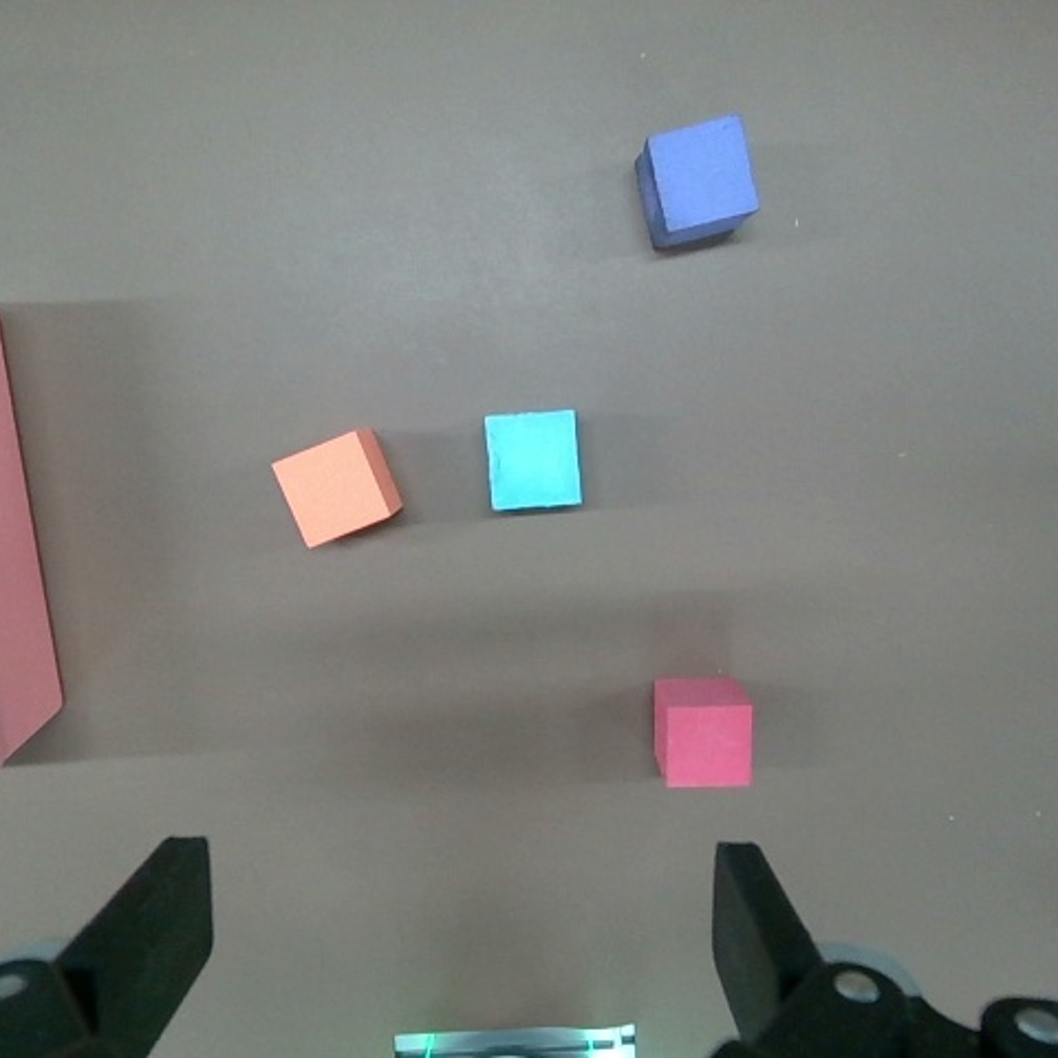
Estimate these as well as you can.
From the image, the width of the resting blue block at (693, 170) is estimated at 6.7 cm.
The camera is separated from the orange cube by 55.5 cm.
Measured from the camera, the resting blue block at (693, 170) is 52.5 cm away.
